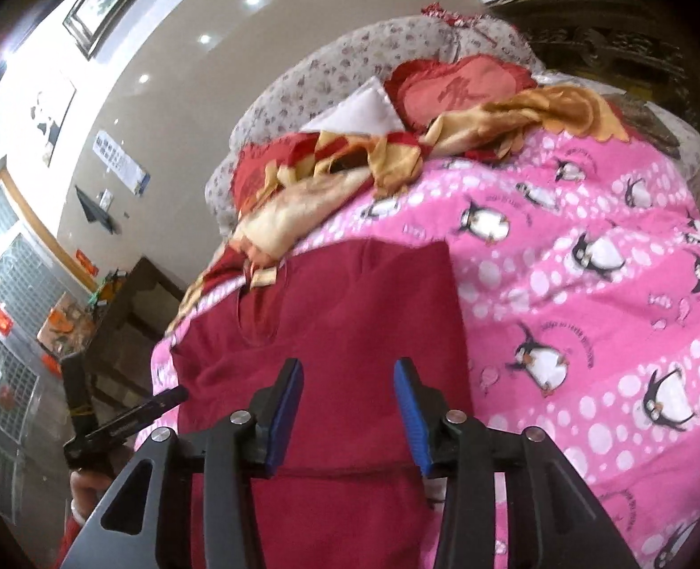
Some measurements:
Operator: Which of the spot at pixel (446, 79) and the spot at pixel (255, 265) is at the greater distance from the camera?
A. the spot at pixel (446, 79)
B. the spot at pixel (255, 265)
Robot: A
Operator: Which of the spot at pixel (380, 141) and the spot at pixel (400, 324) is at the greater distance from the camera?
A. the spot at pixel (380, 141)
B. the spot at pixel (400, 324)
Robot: A
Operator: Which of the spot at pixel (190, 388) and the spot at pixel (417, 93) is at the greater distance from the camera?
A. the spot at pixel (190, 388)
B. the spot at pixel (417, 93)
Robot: B
